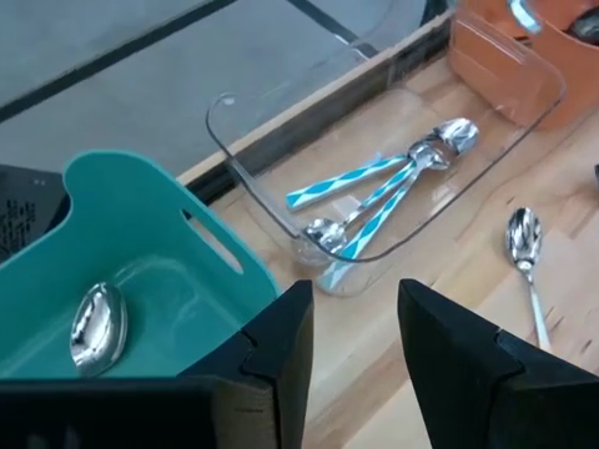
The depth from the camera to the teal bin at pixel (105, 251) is 12.5 inches.
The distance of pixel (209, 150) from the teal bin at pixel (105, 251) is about 45.8 inches.
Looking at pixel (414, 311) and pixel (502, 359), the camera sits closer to pixel (502, 359).
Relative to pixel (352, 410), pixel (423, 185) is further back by 3.5 inches.
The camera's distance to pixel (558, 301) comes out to 13.0 inches.
